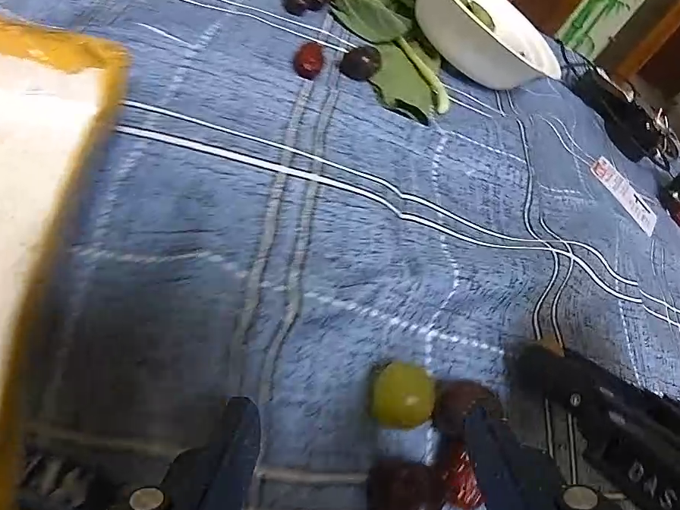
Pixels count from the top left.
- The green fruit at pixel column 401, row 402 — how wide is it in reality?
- about 2.3 centimetres
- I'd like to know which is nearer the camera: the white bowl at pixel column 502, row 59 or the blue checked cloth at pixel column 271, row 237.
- the blue checked cloth
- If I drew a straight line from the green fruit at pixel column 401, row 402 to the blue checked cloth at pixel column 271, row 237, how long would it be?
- about 8.6 centimetres
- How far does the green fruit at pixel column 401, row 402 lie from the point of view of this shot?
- about 16.7 centimetres
